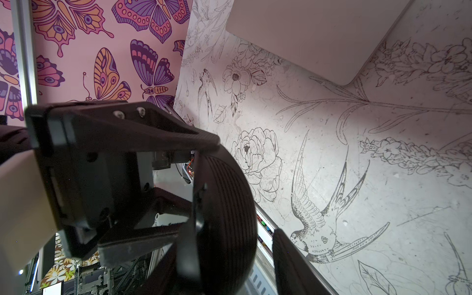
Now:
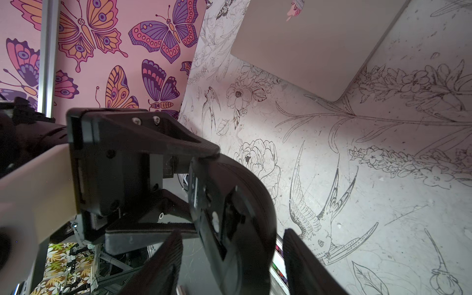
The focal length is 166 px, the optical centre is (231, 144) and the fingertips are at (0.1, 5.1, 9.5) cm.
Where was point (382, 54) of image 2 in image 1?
[407, 24]
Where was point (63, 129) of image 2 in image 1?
[21, 132]
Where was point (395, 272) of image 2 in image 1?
[405, 275]
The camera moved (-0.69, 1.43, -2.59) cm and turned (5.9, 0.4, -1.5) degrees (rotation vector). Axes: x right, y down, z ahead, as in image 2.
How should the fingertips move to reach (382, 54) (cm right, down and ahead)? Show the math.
Match in image 1: (407, 24)
Lens distortion: small, but non-square pixels can throw off triangulation
Depth ≈ 20.5 cm
Right of the camera ≈ 18.7 cm
Down from the camera ≈ -10.4 cm
From the fingertips = (right, down, depth) - fingertips = (18.7, -10.4, 20.5) - (0.1, 5.1, 9.5) = (18.6, -15.5, 11.0) cm
Between the fingers? no
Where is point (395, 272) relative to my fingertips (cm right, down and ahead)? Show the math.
Match in image 1: (405, 275)
Lens distortion: small
Corrected for the turn = (405, 275) rotated by (-5.9, -0.4, 1.5) degrees = (415, 309)
Parallax in y = 309 - 272 = 37 px
Pixels from centre = 309 - 144 = 165 px
Depth = (focal length * move down - pixels from centre * move ahead) / parallax = (166 * 1.43 - 165 * (-2.59)) / 37 = (237.38 - (-427.35)) / 37 = 664.73 / 37 = 18.0 cm
Right of the camera ≈ 17.7 cm
Down from the camera ≈ 13.0 cm
From the fingertips = (right, down, depth) - fingertips = (17.7, 13.0, 18.0) - (0.1, 5.1, 9.5) = (17.6, 7.9, 8.5) cm
Between the fingers? no
